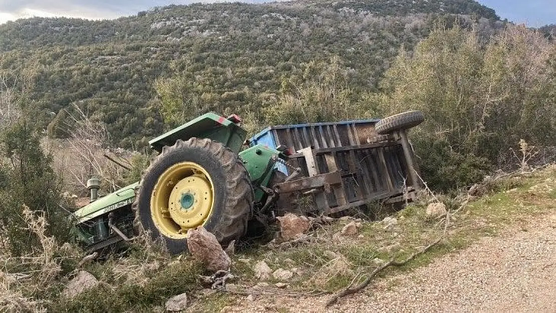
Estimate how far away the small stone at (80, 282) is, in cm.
369.0
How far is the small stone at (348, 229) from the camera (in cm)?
520.7
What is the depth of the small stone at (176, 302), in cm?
349.8
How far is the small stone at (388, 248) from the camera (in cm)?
453.5
